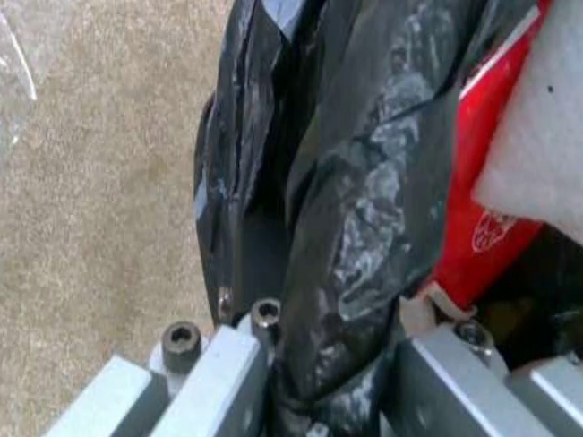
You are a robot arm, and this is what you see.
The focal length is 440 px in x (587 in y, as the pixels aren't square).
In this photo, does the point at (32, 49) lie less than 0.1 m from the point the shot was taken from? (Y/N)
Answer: N
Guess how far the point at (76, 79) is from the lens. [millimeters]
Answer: 350
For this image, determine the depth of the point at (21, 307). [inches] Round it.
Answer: 12
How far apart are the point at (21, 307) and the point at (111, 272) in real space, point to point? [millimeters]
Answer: 68
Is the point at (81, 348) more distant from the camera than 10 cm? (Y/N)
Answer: Y
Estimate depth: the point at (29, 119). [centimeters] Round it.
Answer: 33
